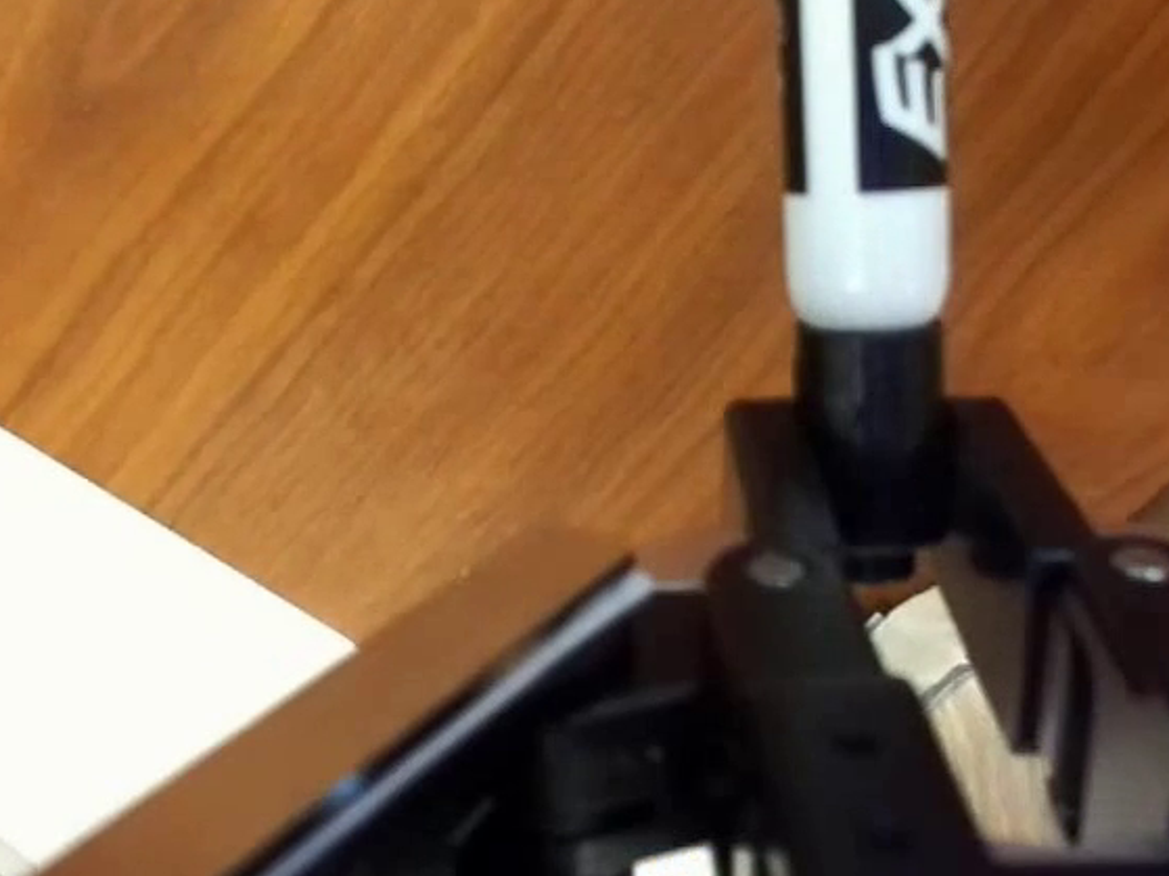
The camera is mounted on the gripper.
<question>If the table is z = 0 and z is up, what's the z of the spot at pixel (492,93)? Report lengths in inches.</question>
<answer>0.0 inches</answer>
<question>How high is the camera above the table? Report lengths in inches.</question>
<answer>10.1 inches</answer>
